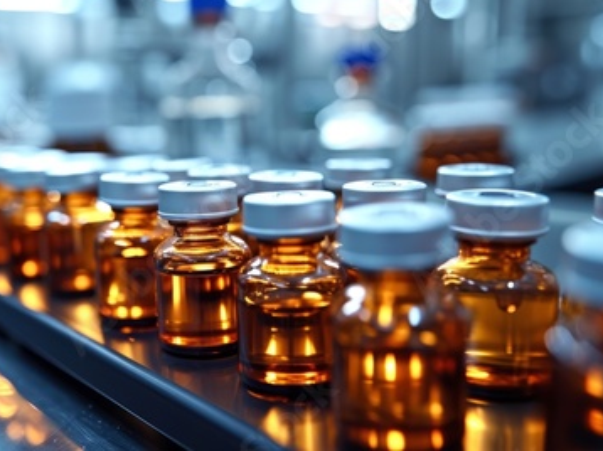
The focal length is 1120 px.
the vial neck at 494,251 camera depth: 31 cm.
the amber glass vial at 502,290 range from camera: 31 cm.
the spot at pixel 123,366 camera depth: 35 cm.
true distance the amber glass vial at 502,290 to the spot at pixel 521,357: 2 cm.
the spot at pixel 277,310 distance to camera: 32 cm.
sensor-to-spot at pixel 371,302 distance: 28 cm.
